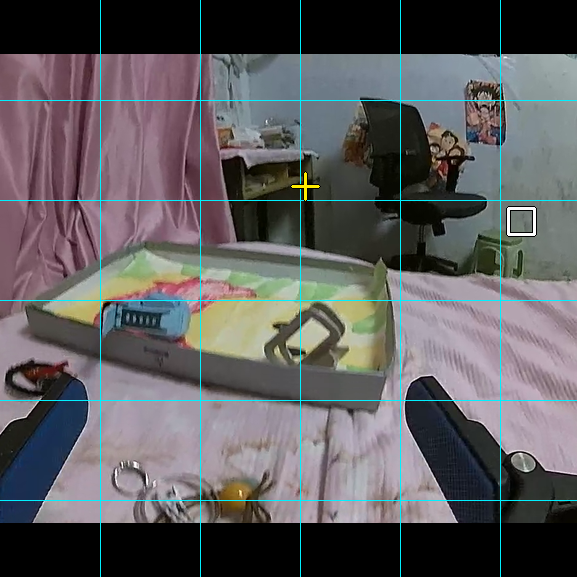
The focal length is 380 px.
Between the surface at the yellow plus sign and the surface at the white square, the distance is 132.1 cm.
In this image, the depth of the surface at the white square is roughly 190.3 cm.
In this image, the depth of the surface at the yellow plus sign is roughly 213.5 cm.
